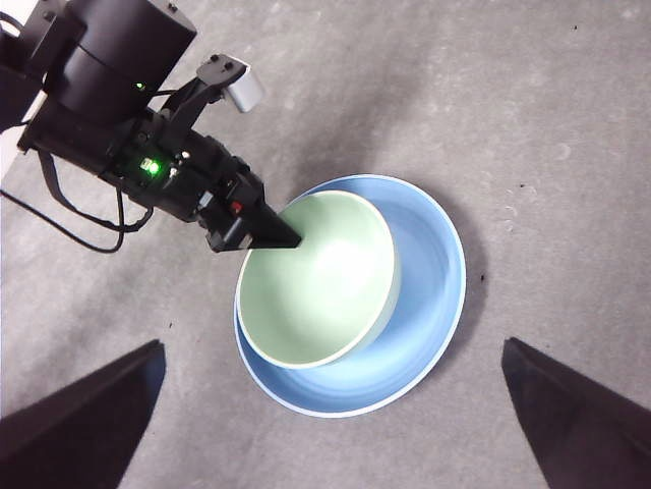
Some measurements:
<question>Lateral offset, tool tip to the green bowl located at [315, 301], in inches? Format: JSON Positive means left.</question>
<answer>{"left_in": 0.6}</answer>
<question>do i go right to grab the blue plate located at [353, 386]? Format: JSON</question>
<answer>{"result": true}</answer>
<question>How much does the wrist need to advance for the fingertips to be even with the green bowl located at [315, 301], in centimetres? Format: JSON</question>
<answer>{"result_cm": 23.0}</answer>
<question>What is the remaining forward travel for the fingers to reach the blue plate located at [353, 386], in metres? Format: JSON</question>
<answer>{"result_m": 0.173}</answer>
